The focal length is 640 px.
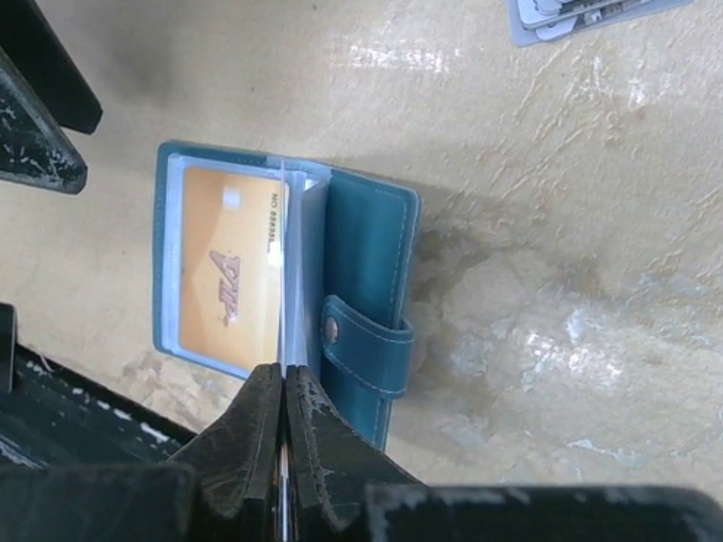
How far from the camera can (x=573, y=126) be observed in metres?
0.219

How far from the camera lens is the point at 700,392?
0.219 metres

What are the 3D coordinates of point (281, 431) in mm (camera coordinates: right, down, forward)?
(-14, 27, 105)

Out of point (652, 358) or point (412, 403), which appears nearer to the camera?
point (652, 358)

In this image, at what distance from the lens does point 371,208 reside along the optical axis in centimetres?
20.0

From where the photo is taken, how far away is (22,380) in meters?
0.360

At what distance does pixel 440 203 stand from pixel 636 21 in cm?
8.5

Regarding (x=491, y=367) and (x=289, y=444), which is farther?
(x=491, y=367)

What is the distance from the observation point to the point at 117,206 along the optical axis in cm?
30.8

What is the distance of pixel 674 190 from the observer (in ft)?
0.693

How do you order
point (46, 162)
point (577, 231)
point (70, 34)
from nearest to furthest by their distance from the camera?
point (46, 162)
point (577, 231)
point (70, 34)

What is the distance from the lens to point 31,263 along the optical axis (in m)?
0.343

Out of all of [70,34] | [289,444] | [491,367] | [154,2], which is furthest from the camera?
[70,34]

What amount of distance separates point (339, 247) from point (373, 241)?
0.014 m

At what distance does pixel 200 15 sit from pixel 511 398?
203mm

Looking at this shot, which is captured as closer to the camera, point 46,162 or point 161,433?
point 46,162

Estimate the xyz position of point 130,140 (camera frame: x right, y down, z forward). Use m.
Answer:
(-0.112, -0.063, 0.296)

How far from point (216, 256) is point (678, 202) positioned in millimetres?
175

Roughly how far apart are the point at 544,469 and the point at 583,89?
0.137 meters

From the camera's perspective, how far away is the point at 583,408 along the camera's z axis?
0.236 m

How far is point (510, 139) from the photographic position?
0.228 meters

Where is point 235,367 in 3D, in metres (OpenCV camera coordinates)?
(-0.057, 0.043, 0.281)

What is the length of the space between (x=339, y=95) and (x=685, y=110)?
0.118 metres
